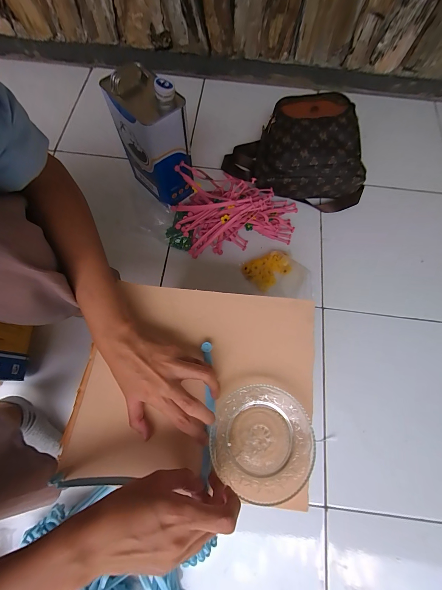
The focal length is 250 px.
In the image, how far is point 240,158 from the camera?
0.714 m

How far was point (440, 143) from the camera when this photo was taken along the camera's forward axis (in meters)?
0.968

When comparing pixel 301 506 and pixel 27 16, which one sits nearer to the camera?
pixel 301 506

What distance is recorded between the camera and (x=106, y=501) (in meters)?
0.216

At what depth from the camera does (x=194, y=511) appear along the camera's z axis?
0.678 feet

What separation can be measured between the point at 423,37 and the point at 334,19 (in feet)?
0.832

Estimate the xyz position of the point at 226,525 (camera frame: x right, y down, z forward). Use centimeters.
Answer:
(0.4, 18.8, 20.3)

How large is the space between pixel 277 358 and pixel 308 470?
0.408 ft

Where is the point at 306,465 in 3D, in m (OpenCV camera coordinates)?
(0.094, 0.187, 0.274)

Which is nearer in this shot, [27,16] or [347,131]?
[347,131]

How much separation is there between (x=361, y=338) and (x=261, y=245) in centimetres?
33.0

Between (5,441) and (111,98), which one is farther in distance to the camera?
(111,98)

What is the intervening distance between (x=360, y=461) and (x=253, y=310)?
434 mm

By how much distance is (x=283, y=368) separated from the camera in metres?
0.325

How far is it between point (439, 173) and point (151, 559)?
1505 mm

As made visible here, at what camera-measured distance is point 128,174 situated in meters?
0.726

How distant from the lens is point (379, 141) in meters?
1.034

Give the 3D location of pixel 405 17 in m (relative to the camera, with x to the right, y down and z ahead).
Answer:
(0.488, -0.733, 0.667)

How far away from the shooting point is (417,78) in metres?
0.785

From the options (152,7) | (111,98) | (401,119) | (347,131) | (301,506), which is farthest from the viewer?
(401,119)

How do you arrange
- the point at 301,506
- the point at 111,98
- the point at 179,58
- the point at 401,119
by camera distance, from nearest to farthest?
the point at 301,506 < the point at 111,98 < the point at 179,58 < the point at 401,119

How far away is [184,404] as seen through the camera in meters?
0.253

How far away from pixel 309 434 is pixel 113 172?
0.802 m
